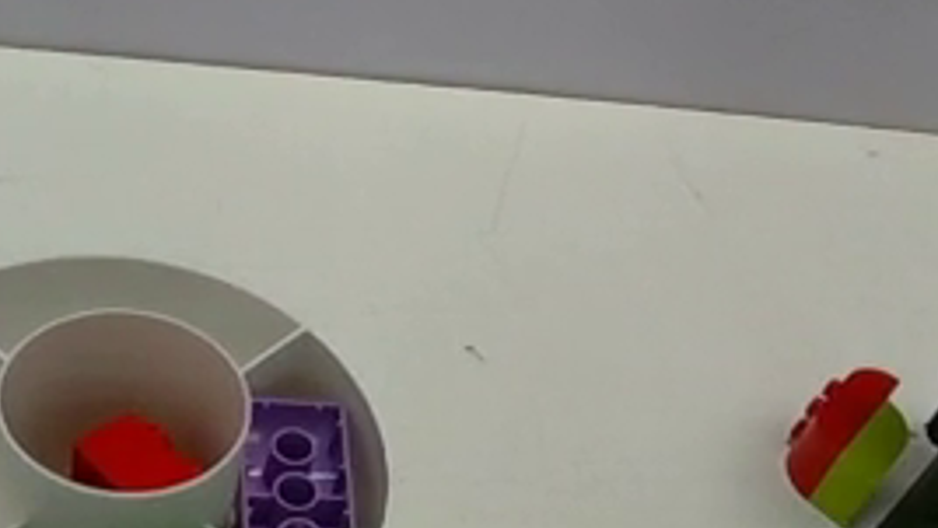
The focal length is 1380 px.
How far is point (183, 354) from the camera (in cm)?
37.4
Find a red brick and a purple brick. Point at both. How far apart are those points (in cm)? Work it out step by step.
Red brick: pixel (138, 456), depth: about 37.1 cm
Purple brick: pixel (299, 491), depth: about 40.0 cm
Difference across the image: about 3.8 cm
Depth difference = 40.0 - 37.1 = 2.9 cm
Total distance = sqrt(difference across the image^2 + depth difference^2) = sqrt(3.8^2 + 2.9^2) = 4.8 cm
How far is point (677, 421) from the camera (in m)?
0.583
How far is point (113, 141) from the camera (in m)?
0.570
